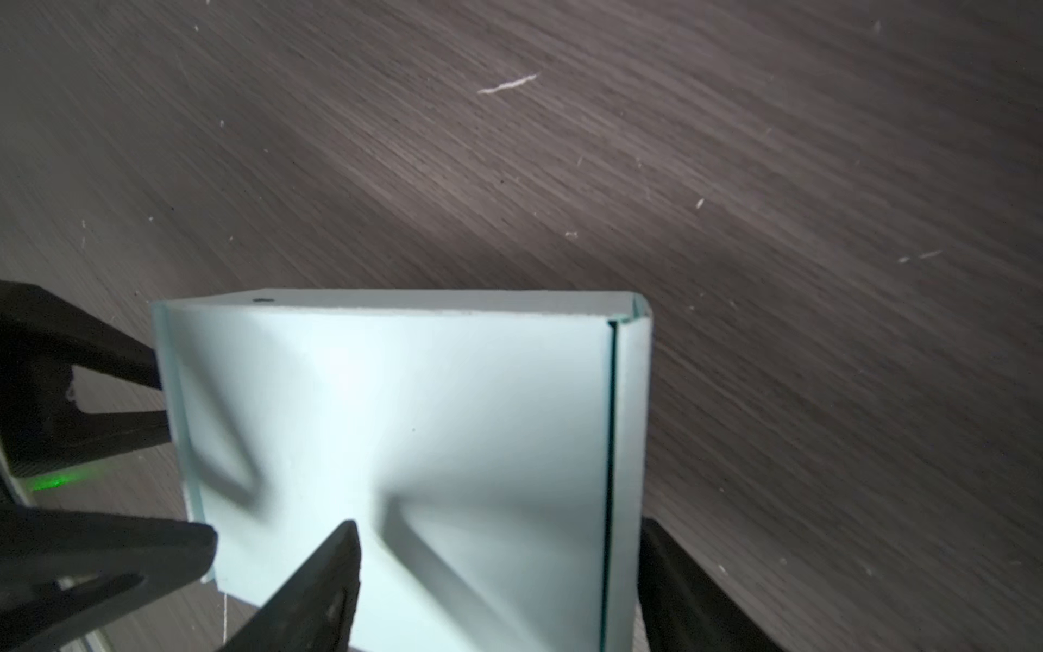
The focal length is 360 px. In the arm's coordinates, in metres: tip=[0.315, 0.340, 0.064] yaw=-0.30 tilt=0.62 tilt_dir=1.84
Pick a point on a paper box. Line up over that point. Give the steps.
Paper box: pixel (443, 417)
Going straight down, the gripper lands at: (493, 537)
Error right in the image ≈ -0.009 m
Error up in the image ≈ 0.030 m
Image right, in the arm's axes = (cos(yaw), sin(yaw)) = (cos(-0.30), sin(-0.30)) = (0.955, -0.296)
Image up, in the arm's axes = (-sin(yaw), cos(yaw)) = (0.296, 0.955)
Move = error right · image right + error up · image up = -0.009 · (0.955, -0.296) + 0.030 · (0.296, 0.955) = (0.000, 0.031) m
Goal = tip + move = (0.315, 0.340) + (0.000, 0.031) = (0.315, 0.371) m
Length of the move = √(0.000² + 0.031²) = 0.031 m
Lined up before the move (within 0.02 m)? 0.031 ≥ 0.02, so no
